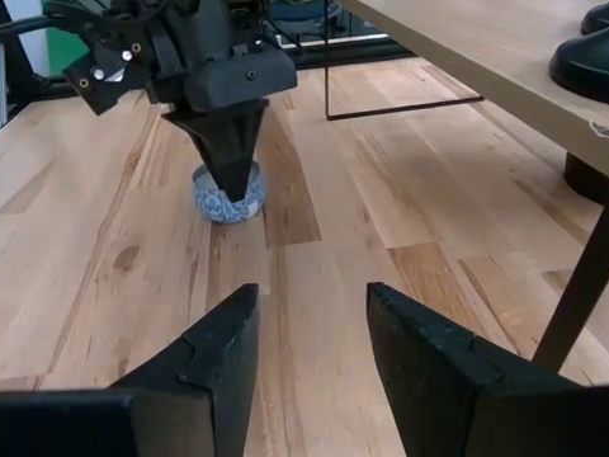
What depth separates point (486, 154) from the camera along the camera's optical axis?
0.420 metres

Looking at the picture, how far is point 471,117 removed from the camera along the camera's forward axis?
0.492 metres

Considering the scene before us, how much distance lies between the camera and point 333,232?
0.331 meters

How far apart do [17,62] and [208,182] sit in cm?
51.3

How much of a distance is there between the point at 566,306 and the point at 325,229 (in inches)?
8.19

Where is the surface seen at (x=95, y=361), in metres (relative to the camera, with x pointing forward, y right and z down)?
(0.242, -0.127, 0.080)

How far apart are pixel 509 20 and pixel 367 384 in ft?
0.710

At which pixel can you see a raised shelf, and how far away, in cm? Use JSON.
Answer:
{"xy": [476, 51], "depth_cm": 19.3}

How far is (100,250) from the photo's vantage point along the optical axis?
327 millimetres

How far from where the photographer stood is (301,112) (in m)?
0.536

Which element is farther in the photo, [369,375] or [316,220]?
[316,220]

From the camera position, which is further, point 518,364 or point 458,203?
point 458,203

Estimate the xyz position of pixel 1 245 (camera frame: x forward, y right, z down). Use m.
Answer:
(0.340, -0.263, 0.015)

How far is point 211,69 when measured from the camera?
0.207m

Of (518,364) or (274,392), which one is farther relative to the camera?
(274,392)

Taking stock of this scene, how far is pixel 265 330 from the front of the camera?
0.256m

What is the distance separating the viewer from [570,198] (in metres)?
0.353

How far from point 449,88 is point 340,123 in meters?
0.183
